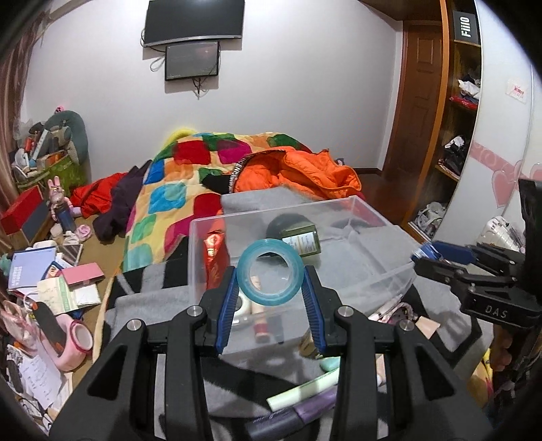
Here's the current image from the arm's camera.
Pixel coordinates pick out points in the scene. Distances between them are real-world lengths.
Question: What distance separates the spot at pixel (310,82) from the spot at pixel (237,190)? Round it.
Answer: 1.56 m

Question: Is the spot at pixel (360,133) more in the foreground than the spot at pixel (327,169)?
Answer: no

Question: Give the pixel coordinates of an orange jacket. (Use 'null' if it's out of view.)
Answer: (305,169)

Question: Where in the image do you see the red box, and how far from the camera (in meters)? (Use 'null' if it's out of view.)
Answer: (215,252), 0.24 m

